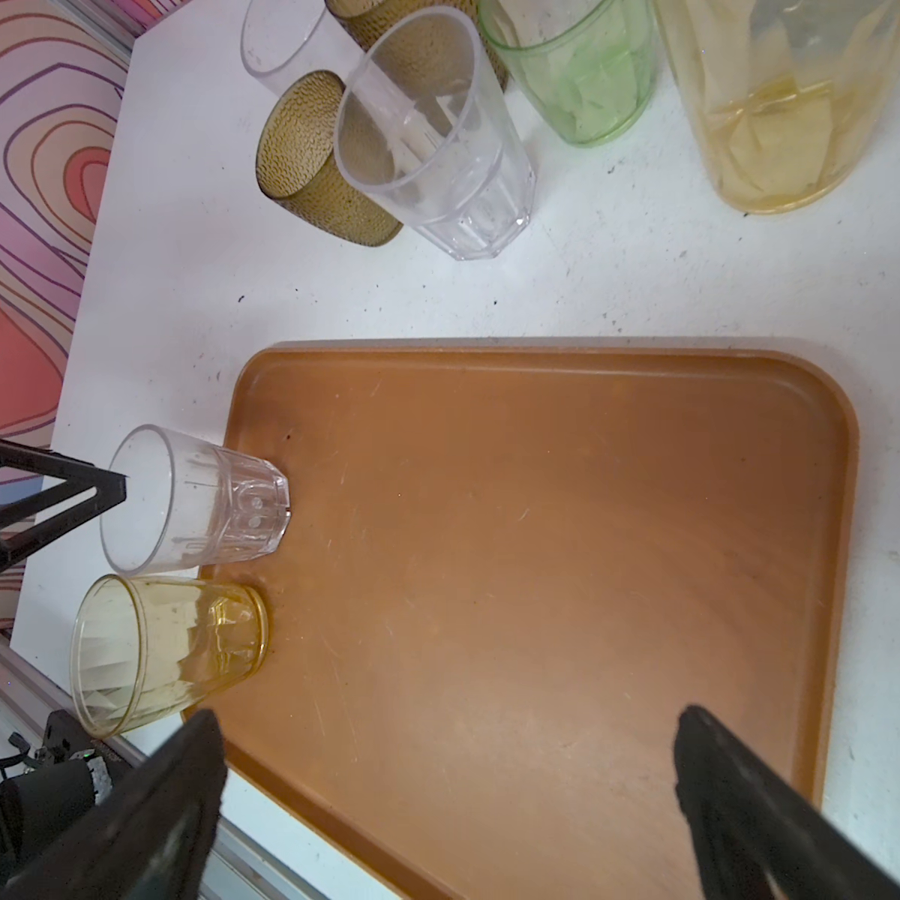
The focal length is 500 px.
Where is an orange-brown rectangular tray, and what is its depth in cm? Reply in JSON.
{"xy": [556, 560], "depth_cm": 24.9}
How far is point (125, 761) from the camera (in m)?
0.420
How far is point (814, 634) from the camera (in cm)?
19.2
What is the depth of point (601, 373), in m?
0.252
